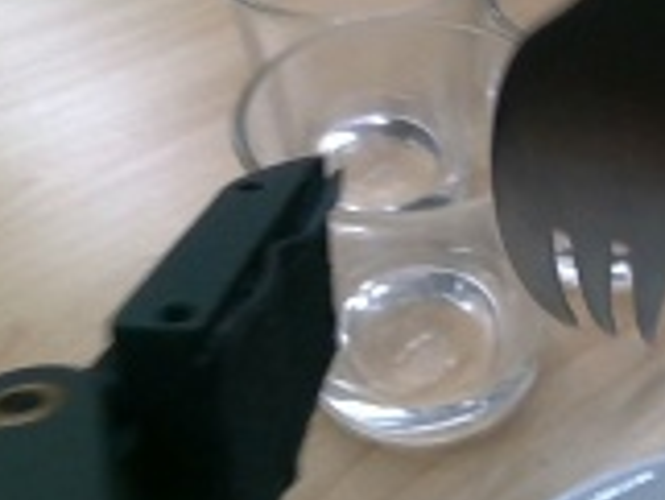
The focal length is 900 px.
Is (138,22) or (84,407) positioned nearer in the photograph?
(84,407)

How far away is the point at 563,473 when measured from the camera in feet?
0.72

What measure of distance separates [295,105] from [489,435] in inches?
3.81

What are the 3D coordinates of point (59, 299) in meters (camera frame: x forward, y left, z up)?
(0.285, 0.077, -0.014)

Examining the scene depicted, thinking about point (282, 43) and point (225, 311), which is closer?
point (225, 311)

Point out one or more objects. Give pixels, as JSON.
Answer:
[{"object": "grey metal fork", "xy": [634, 154]}]

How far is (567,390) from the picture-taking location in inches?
9.35

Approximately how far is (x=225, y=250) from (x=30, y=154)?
27.2 centimetres

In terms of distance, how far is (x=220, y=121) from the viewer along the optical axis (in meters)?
0.34

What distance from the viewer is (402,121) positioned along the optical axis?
241 millimetres

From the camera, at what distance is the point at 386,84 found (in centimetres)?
23.2

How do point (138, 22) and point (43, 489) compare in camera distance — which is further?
point (138, 22)

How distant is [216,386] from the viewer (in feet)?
0.24

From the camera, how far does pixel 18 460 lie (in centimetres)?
6.7

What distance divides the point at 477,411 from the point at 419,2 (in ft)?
0.43

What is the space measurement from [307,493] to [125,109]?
180 millimetres

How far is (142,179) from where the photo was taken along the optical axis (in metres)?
0.32

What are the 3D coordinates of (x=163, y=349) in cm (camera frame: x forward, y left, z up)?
(7.2, 1.2, -0.7)
